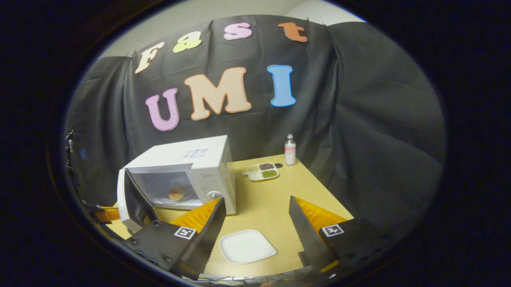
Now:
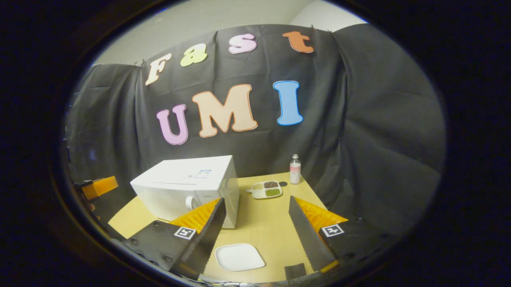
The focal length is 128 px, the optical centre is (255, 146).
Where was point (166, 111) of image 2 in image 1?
[156, 97]
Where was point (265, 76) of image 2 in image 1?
[260, 60]
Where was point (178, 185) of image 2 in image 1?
[174, 166]
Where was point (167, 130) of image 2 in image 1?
[156, 116]
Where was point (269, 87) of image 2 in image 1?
[263, 71]
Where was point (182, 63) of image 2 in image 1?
[174, 50]
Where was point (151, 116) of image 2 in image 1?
[140, 103]
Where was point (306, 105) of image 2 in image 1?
[299, 89]
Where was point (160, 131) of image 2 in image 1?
[149, 118]
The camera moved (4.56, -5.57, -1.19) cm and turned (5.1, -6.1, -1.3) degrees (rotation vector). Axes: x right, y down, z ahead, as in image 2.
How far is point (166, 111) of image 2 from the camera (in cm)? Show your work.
In image 1: (156, 97)
Lens distortion: too large to triangulate
Depth by eye ≈ 70.5 cm
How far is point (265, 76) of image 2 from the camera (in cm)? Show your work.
In image 1: (260, 60)
Lens distortion: too large to triangulate
Depth by eye ≈ 65.9 cm
